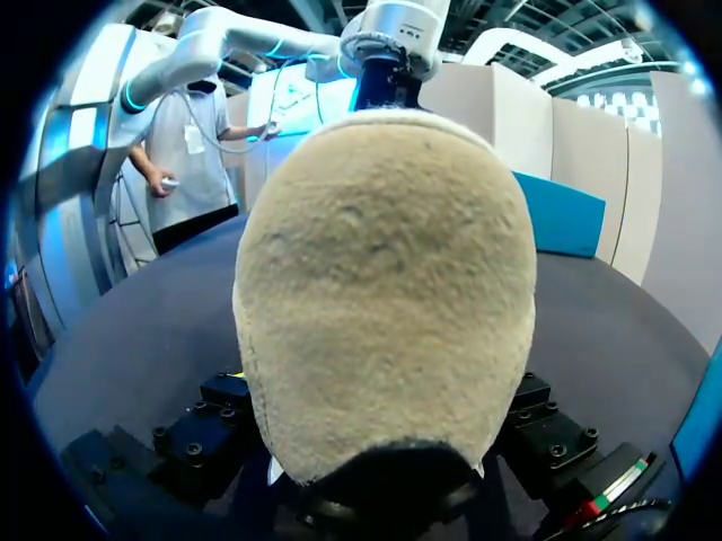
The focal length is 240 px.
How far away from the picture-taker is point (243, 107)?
4.772 feet

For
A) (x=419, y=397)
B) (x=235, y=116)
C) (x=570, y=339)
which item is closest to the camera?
(x=419, y=397)

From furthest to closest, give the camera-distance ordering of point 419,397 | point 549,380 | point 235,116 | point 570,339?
point 235,116 → point 570,339 → point 549,380 → point 419,397

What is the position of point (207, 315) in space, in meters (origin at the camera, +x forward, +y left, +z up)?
(0.178, 0.157, -0.035)

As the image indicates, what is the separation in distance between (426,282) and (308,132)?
1971 millimetres

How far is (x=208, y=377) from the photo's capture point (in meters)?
0.118

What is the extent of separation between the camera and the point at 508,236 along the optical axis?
0.046m

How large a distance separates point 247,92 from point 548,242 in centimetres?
237.5

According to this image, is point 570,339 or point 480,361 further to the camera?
point 570,339

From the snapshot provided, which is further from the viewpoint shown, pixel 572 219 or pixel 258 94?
pixel 258 94

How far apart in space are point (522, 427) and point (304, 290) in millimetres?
71

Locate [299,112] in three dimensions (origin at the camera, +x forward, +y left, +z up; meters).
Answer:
(1.465, 0.604, 1.298)

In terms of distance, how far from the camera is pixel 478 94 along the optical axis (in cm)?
124.2

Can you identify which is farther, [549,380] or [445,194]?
[549,380]

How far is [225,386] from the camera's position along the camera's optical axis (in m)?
0.064

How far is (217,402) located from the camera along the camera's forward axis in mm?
59

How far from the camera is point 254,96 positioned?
134.6cm

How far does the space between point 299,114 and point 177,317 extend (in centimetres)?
190.5

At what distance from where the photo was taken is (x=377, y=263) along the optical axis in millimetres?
44

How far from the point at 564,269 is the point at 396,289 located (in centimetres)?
40.7

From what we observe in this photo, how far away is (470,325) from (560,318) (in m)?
0.223

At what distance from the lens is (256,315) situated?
49 mm

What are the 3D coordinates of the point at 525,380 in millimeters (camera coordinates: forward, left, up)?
(69, -54, -38)
